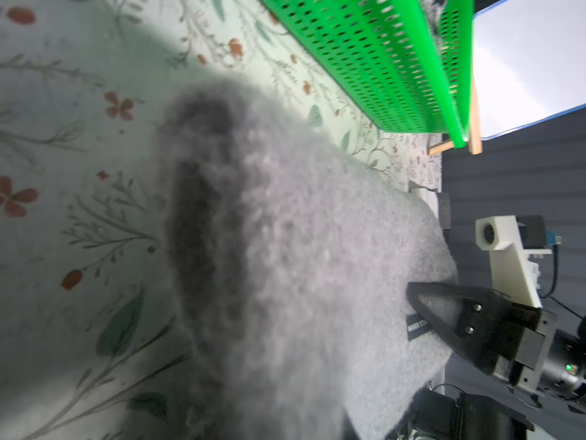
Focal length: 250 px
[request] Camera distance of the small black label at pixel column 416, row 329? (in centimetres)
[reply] approximately 23.3 cm
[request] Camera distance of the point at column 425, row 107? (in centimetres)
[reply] approximately 24.7 cm
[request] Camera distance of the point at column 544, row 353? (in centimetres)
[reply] approximately 19.0 cm
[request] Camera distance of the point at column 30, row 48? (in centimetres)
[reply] approximately 9.3 cm
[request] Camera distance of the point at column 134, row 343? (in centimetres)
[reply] approximately 12.1 cm
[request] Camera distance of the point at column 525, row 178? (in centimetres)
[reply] approximately 58.0 cm
